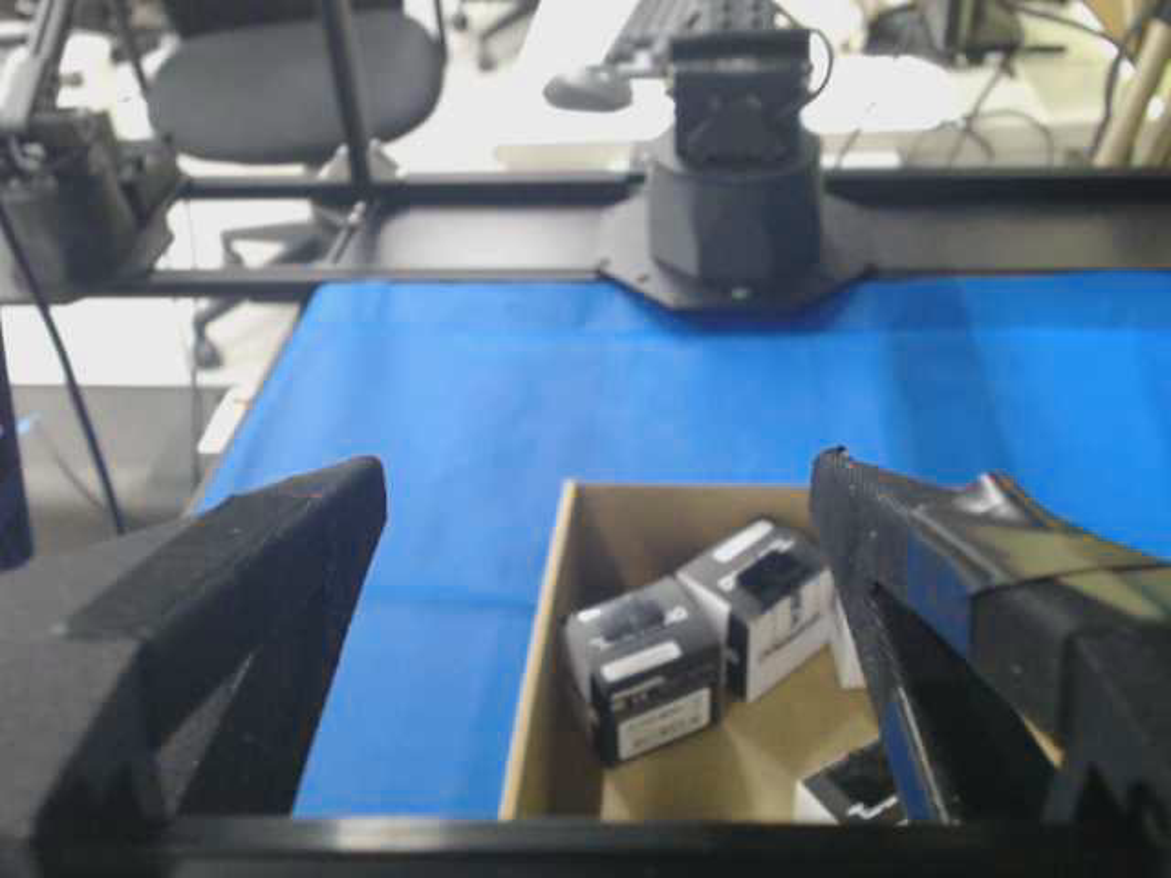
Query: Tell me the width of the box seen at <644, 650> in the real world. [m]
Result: ~0.070m
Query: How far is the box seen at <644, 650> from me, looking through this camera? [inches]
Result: ~19.8in
